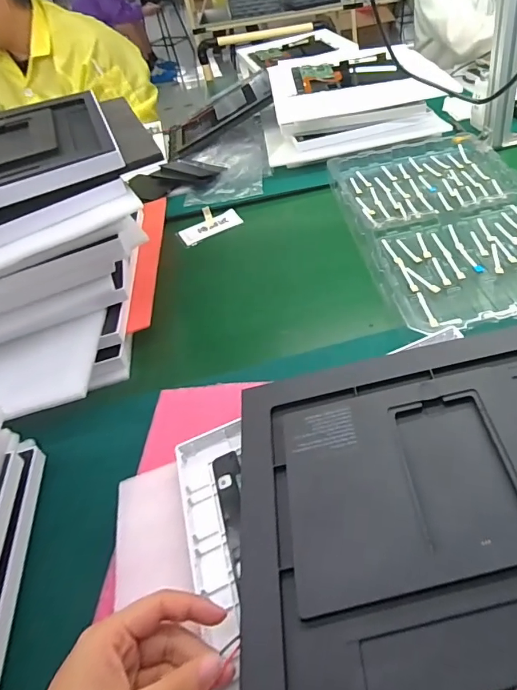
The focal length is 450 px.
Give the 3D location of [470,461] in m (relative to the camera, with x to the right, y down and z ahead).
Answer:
(0.177, 0.091, 0.373)

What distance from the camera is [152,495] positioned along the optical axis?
459 mm

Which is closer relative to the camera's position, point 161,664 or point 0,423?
point 161,664

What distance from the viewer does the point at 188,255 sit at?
76.3 cm

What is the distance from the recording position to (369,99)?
78.0cm

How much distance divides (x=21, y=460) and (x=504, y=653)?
0.431 m

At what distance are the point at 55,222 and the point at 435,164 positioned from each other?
2.074ft

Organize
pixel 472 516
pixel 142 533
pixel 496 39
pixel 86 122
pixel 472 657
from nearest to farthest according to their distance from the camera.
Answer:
pixel 472 657 < pixel 472 516 < pixel 142 533 < pixel 86 122 < pixel 496 39

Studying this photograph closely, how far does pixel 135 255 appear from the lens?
2.311 ft

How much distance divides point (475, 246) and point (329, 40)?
951mm

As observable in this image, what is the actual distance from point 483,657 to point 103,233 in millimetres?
504

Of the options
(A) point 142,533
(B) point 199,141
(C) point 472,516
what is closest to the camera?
(C) point 472,516

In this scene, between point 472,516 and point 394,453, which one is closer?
point 472,516

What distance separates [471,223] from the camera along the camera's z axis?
2.063ft

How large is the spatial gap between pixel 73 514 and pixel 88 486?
0.095 feet

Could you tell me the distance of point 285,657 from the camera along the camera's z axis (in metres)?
0.340

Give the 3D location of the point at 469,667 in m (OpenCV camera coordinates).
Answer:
(0.137, 0.195, 0.315)

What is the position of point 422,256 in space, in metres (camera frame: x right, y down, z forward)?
(0.240, -0.130, 0.608)

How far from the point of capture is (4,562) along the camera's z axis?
455mm

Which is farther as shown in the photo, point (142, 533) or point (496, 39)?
point (496, 39)

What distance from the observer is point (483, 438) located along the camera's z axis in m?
0.379

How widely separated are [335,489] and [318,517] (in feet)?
0.079

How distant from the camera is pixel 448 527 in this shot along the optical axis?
0.353 meters
